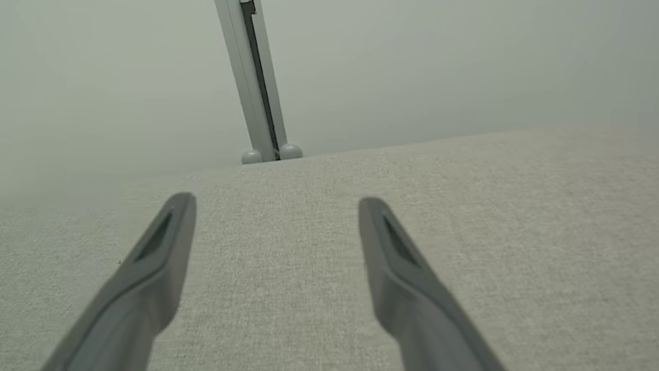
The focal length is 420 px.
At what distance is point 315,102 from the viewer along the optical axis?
693 mm

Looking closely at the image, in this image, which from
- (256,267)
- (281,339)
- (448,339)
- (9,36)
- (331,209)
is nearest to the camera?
(448,339)

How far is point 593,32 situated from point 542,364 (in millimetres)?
598

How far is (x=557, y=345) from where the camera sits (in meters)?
0.21

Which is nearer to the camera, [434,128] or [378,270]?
[378,270]

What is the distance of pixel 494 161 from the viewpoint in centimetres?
37.3

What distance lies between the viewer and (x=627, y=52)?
651 mm

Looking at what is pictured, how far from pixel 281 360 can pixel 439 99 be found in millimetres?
561

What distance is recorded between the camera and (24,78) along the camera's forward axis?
0.66 meters

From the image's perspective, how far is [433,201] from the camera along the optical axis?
0.33 m

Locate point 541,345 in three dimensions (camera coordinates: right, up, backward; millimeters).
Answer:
(104, -79, -216)

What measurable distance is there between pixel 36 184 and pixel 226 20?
1.673 feet

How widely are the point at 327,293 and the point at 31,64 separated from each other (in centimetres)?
68.8

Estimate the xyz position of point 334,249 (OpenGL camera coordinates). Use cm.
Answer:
(0.3, -4.4, -29.0)

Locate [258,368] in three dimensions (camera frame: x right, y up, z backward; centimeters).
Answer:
(-3.7, -9.6, -21.7)

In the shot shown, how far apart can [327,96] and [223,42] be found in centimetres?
18.7

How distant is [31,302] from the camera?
10.89 inches

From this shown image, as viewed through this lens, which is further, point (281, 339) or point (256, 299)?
point (256, 299)

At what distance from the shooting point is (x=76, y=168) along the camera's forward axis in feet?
2.44

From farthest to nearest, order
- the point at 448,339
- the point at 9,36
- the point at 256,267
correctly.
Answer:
the point at 9,36
the point at 256,267
the point at 448,339

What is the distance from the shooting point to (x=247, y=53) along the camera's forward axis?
2.138 feet

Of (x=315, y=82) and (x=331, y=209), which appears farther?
(x=315, y=82)

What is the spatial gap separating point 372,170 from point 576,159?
0.17 meters
